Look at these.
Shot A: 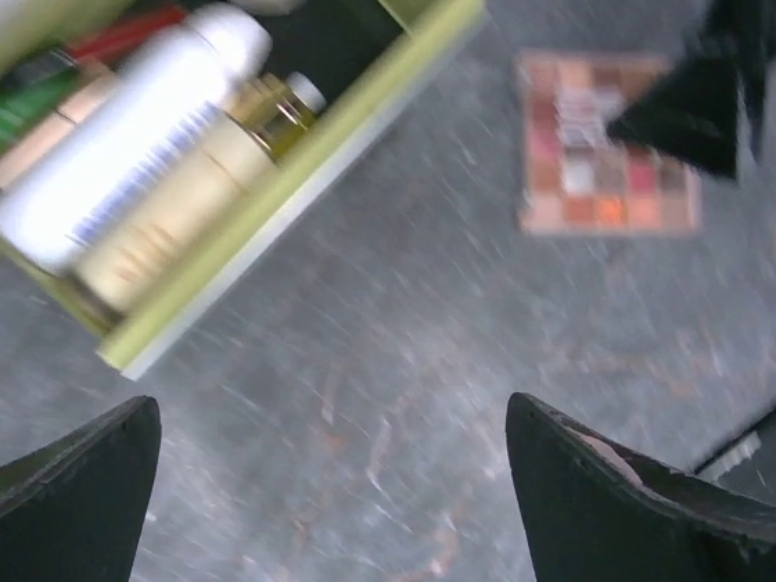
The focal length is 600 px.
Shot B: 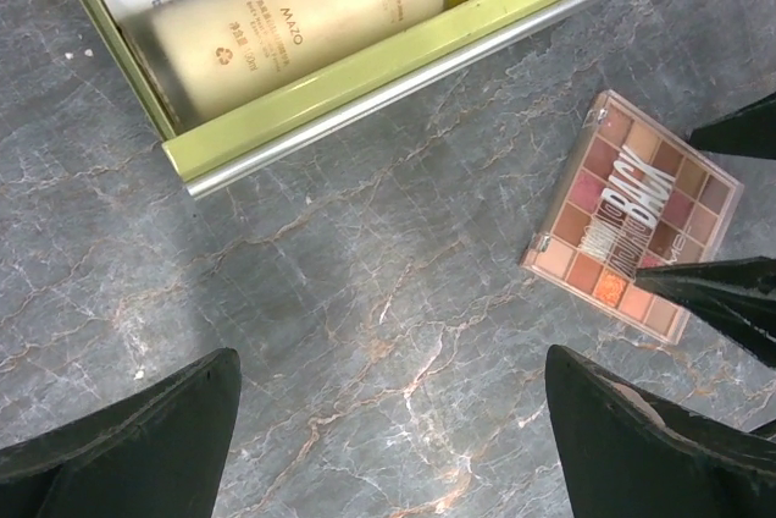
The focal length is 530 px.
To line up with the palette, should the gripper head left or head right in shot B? right
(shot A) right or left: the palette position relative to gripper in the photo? right
